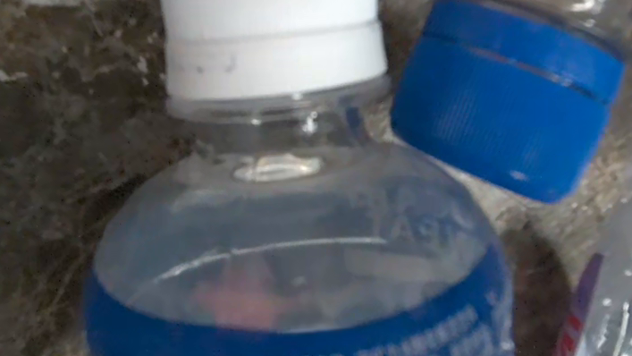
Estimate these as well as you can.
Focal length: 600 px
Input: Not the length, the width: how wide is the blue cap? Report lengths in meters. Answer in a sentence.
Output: The breadth of the blue cap is about 0.028 m.
